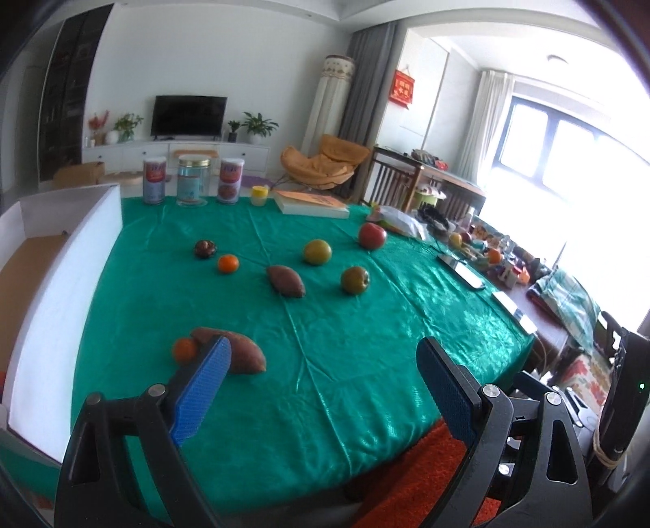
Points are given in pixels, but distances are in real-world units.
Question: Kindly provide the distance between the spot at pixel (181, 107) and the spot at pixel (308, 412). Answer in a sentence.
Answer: The distance of the spot at pixel (181, 107) from the spot at pixel (308, 412) is about 3.14 m.

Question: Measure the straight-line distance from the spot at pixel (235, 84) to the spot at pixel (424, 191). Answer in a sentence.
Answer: Going straight from the spot at pixel (235, 84) to the spot at pixel (424, 191) covers 2.42 m.

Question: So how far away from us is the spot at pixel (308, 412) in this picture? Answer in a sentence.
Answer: The spot at pixel (308, 412) is at a depth of 0.23 m.

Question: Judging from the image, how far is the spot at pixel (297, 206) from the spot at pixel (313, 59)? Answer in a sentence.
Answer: The distance separating the spot at pixel (297, 206) and the spot at pixel (313, 59) is roughly 2.98 m.

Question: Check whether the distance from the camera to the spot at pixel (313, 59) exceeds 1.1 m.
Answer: yes

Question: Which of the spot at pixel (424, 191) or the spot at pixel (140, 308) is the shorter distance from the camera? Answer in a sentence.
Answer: Weighing the spot at pixel (424, 191) against the spot at pixel (140, 308) for camera distance, the nearer is the spot at pixel (140, 308).

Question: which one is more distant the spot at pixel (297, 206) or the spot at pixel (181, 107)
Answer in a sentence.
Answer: Comparing the spot at pixel (181, 107) and the spot at pixel (297, 206), the more distant object is the spot at pixel (181, 107).

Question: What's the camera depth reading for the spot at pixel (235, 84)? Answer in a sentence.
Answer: The camera is separated from the spot at pixel (235, 84) by 2.21 m.

